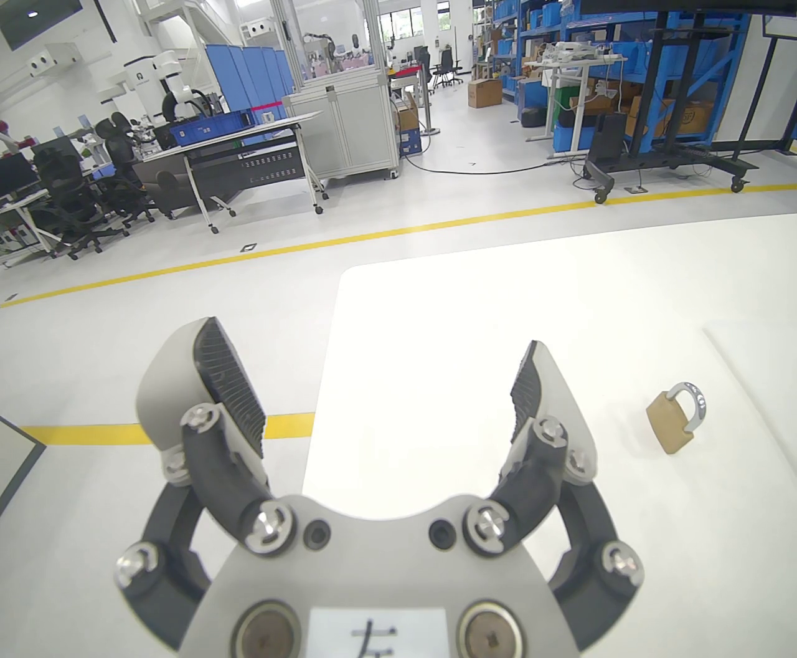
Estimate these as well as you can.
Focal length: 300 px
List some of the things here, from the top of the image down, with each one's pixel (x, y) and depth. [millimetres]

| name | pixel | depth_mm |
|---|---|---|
| blue plastic bin | [551, 12] | 2942 |
| blue plastic bin | [535, 15] | 3500 |
| white desk | [583, 66] | 2107 |
| black office chair | [444, 73] | 5953 |
| cardboard box | [485, 93] | 4767 |
| cardboard box | [407, 119] | 3277 |
| blue plastic bin | [198, 131] | 2127 |
| blue plastic bin | [562, 138] | 2572 |
| blue plastic bin | [410, 140] | 3418 |
| black rolling stand | [672, 154] | 1944 |
| white desk | [415, 411] | 318 |
| brass padlock | [667, 419] | 247 |

